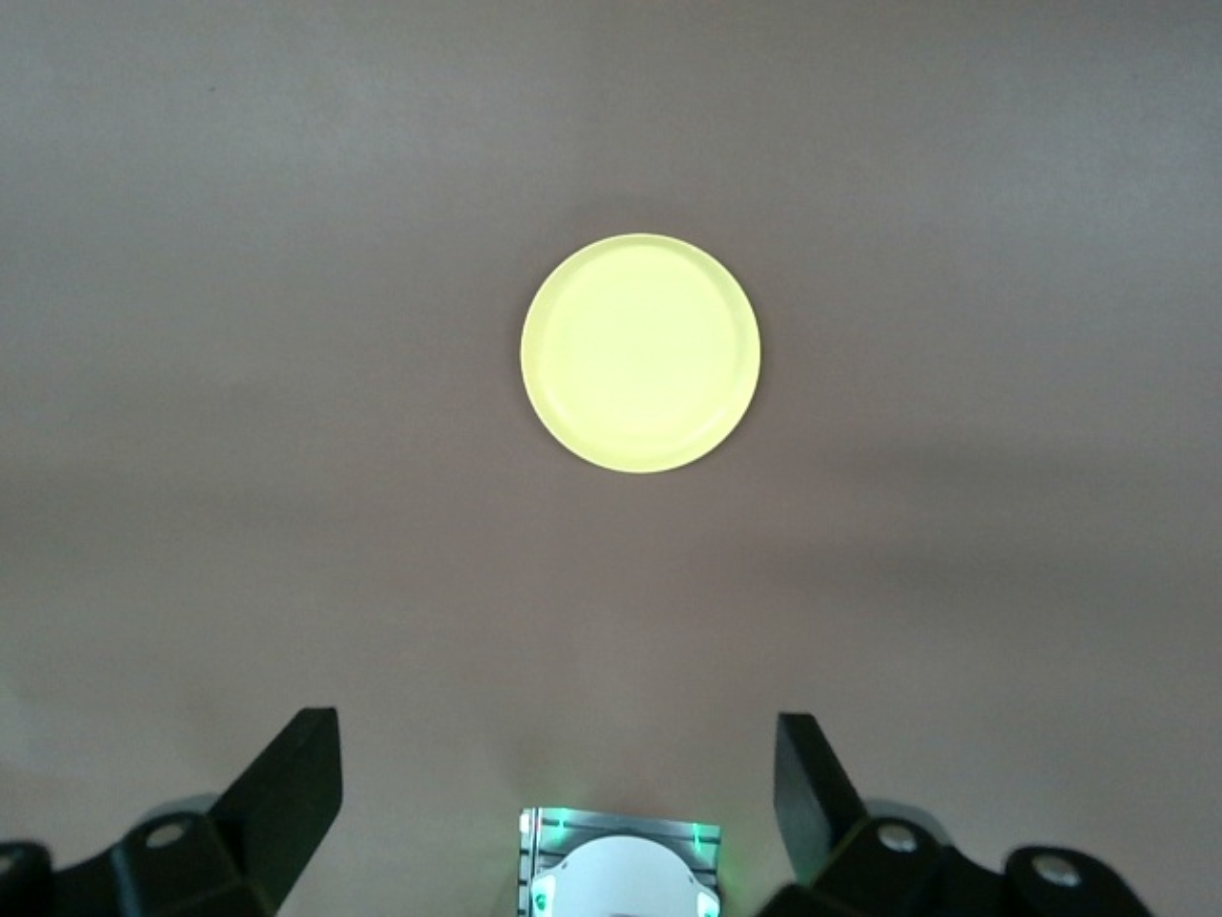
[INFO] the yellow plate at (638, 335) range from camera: 0.578 m
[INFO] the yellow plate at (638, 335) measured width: 0.184 m
